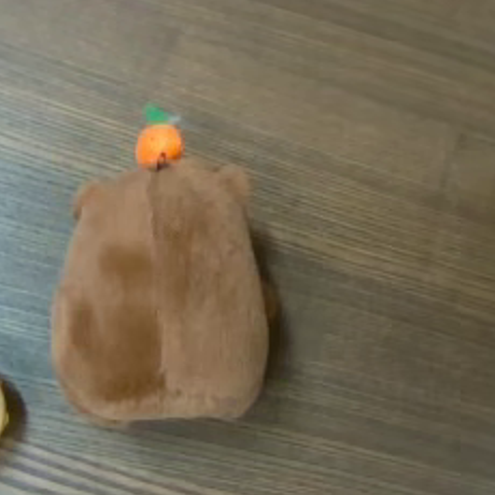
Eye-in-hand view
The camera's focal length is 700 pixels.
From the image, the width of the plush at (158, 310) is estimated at 3.1in.
